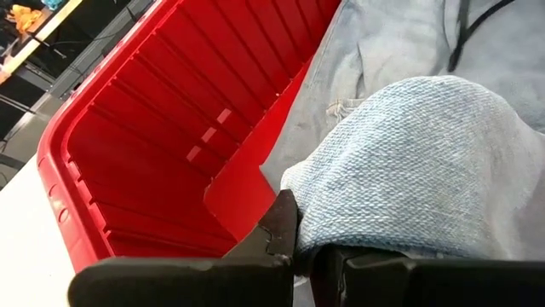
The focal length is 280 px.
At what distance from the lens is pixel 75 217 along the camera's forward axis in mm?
177

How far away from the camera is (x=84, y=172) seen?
22.4cm

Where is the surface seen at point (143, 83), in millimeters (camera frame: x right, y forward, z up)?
(-134, 280, 74)

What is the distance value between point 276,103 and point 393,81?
164 mm

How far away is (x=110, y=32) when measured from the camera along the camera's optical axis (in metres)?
2.109

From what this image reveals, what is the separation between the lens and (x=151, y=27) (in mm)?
268

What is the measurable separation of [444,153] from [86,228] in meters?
0.197

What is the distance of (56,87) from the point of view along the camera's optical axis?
205.7cm

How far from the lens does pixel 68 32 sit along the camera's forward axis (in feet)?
6.586

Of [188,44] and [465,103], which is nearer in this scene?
[465,103]

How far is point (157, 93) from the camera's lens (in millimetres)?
294

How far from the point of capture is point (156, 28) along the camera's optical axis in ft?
0.879

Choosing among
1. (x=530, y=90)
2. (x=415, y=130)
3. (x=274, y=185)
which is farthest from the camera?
(x=274, y=185)

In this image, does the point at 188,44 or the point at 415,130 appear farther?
the point at 188,44

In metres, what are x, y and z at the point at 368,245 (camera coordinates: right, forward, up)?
(0.022, 0.065, -0.021)

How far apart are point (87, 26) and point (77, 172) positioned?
244.4 centimetres

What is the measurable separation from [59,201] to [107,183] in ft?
0.135

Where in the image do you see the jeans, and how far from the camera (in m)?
[409,162], 0.077 m
